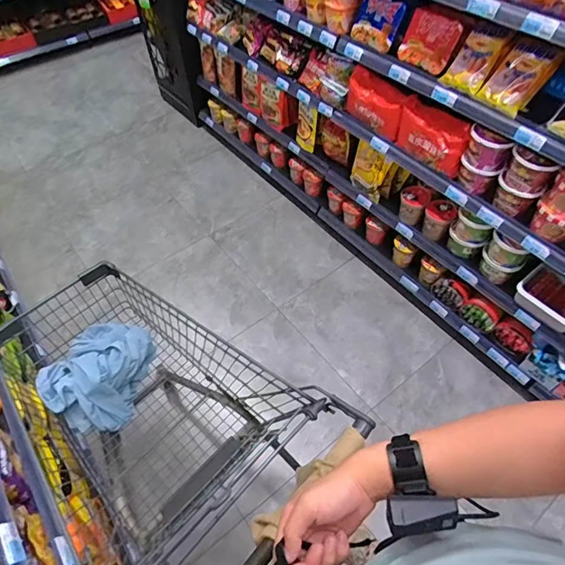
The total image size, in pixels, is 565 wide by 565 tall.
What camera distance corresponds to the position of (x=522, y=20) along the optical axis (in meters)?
1.026

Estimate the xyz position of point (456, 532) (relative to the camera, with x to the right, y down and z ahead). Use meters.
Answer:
(0.198, 0.285, 0.468)

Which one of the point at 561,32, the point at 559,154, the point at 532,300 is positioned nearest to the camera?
the point at 561,32

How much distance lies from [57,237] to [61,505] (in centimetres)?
159.2

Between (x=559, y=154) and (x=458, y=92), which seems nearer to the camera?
(x=559, y=154)

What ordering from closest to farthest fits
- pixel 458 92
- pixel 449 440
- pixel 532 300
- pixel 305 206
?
pixel 449 440 < pixel 458 92 < pixel 532 300 < pixel 305 206

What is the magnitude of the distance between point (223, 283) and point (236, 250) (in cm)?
22.8

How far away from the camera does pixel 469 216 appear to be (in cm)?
144.9

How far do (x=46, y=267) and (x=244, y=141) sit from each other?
1316 millimetres

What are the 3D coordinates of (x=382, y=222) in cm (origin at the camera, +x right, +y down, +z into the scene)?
(44.3, -26.8, 182.8)

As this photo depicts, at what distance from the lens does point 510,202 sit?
1.332m

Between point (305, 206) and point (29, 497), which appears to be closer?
point (29, 497)

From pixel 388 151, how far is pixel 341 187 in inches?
13.55

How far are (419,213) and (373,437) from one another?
882 mm

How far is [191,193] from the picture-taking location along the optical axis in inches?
96.54

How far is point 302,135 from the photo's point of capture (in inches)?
81.67

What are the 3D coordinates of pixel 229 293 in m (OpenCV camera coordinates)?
(-0.252, 0.050, 1.954)

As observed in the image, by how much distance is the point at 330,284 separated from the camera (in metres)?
1.985

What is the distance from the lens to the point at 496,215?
134.9 cm

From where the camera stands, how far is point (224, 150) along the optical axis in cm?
269.6

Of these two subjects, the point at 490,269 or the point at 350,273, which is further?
the point at 350,273

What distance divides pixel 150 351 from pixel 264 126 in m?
1.551

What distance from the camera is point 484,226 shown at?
1441mm
